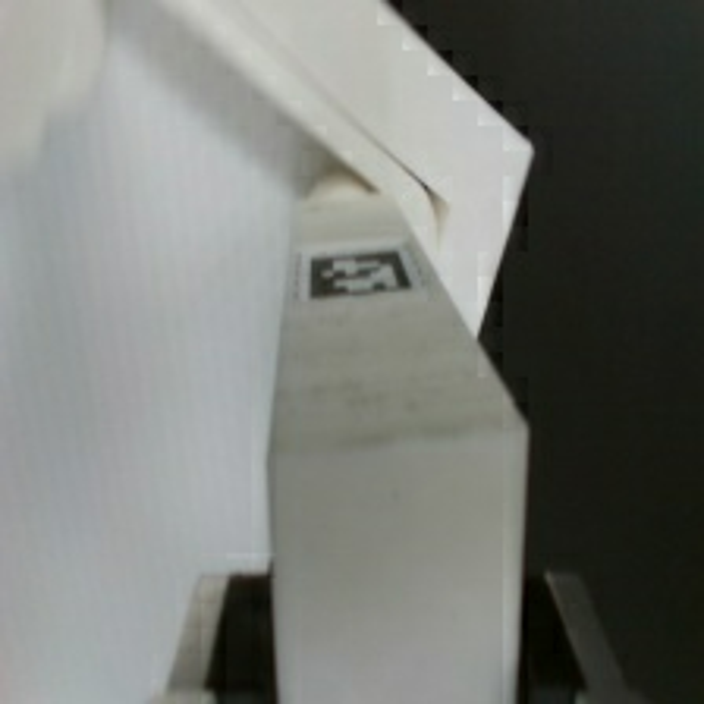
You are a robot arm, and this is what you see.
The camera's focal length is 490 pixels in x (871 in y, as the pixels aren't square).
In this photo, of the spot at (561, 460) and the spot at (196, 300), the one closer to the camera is the spot at (196, 300).
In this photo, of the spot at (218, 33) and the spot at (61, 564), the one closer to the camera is the spot at (218, 33).
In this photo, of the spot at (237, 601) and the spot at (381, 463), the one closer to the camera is the spot at (381, 463).
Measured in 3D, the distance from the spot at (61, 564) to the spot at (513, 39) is 0.206 m.
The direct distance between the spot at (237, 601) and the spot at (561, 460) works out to 0.166 m.
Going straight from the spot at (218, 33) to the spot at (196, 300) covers 0.059 m.
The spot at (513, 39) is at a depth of 0.182 m.
